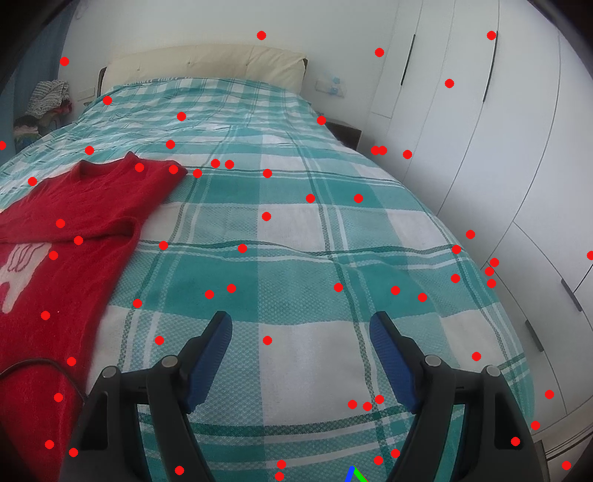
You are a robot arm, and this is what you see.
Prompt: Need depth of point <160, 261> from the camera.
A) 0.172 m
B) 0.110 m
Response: A

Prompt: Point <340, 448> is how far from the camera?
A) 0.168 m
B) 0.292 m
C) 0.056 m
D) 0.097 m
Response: D

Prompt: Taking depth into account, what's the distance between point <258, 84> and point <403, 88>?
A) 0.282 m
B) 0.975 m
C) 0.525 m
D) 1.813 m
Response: B

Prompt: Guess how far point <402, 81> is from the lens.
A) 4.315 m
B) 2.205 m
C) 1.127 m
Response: C

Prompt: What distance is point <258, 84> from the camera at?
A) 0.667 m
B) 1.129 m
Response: B

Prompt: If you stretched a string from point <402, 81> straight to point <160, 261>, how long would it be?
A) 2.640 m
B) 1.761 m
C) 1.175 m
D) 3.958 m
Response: B

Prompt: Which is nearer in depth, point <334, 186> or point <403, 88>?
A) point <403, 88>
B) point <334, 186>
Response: B

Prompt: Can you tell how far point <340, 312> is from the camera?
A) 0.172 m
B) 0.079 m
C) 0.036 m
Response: A

